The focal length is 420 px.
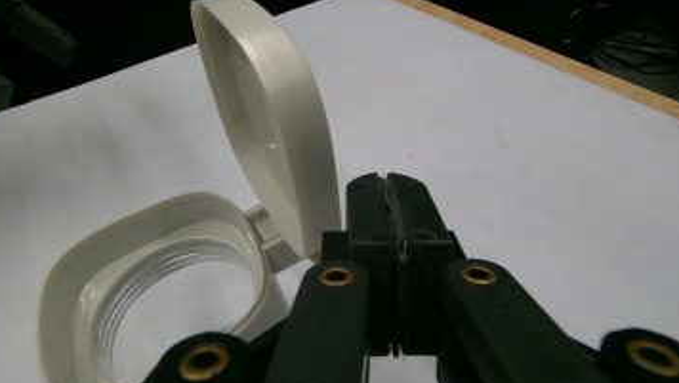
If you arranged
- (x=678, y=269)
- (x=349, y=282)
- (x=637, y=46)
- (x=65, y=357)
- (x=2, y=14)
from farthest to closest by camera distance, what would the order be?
(x=637, y=46) → (x=2, y=14) → (x=678, y=269) → (x=65, y=357) → (x=349, y=282)

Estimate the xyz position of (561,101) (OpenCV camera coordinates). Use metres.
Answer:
(0.197, -0.079, 0.359)

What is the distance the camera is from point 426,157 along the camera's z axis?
326mm

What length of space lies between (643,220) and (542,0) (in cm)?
120.7

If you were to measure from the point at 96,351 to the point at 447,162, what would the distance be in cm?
25.2

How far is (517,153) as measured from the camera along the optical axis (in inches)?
12.57

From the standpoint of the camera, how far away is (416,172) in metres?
0.316

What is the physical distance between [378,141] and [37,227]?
27.2 centimetres

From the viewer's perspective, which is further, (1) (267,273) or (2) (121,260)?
(2) (121,260)

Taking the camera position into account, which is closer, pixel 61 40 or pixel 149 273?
pixel 149 273

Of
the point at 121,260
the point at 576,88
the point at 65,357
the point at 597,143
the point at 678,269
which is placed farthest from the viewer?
the point at 576,88

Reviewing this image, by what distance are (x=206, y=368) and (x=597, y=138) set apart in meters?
0.353

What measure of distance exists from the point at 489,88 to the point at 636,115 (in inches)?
4.79

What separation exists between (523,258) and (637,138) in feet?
0.530

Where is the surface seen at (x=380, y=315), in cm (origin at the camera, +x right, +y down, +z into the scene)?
(0.8, 2.4, 8.0)

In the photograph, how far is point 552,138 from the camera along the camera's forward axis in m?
0.328

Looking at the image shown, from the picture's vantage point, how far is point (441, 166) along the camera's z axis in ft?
1.041

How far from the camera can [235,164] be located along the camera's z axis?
343mm

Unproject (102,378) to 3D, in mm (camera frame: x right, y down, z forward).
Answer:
(-81, 64, 144)

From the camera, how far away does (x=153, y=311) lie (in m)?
0.257

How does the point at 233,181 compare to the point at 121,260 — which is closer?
the point at 121,260

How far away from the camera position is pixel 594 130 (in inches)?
12.97

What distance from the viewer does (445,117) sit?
14.16 inches
